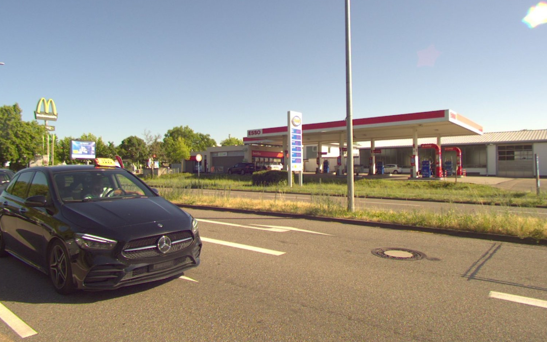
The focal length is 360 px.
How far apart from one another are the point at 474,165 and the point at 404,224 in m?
50.0

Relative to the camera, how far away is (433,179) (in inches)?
1385

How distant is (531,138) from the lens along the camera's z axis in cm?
4879

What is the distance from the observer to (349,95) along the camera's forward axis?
992 cm

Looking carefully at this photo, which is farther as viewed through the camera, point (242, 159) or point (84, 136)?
point (84, 136)

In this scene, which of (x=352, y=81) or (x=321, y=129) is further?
(x=321, y=129)

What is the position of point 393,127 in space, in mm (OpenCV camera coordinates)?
(11922, -4201, 36765)

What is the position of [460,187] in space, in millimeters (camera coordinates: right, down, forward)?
(13739, 1146, 27655)

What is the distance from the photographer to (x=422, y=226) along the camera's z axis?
825 centimetres

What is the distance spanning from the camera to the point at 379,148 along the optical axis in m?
59.1

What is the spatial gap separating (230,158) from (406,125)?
29415mm

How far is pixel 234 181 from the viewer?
41.9m

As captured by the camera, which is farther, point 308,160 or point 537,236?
point 308,160

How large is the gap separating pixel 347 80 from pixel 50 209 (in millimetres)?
7831

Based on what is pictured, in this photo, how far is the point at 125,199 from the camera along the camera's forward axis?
202 inches

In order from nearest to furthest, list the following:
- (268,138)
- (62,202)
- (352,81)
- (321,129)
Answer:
(62,202) → (352,81) → (321,129) → (268,138)

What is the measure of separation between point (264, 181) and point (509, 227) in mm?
25867

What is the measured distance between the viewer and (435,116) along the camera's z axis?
3227 cm

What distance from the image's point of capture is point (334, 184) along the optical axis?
3407cm

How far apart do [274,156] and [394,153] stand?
1888 cm

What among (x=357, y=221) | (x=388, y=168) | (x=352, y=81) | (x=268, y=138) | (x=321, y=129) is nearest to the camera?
(x=357, y=221)

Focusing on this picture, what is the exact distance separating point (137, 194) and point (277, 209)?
545cm

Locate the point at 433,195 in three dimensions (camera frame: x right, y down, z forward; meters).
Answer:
(8.97, 1.32, 21.01)
